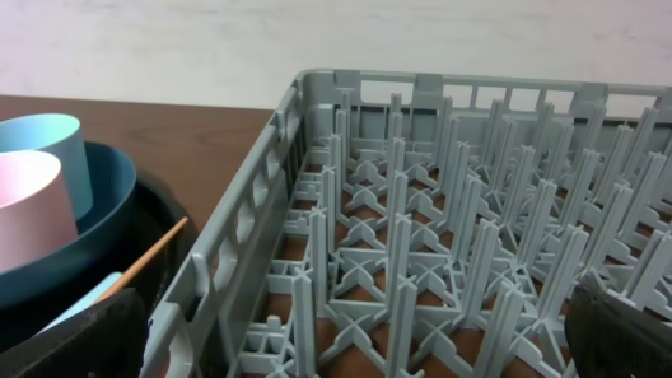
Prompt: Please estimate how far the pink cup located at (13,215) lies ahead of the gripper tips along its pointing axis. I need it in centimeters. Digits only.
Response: 14.6

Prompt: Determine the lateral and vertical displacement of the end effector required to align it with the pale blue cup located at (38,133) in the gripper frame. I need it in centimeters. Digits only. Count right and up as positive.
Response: -28.0, -4.7

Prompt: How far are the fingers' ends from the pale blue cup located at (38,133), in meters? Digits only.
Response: 0.388

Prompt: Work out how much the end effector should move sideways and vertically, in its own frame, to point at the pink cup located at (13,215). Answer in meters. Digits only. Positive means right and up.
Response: -0.214, -0.059

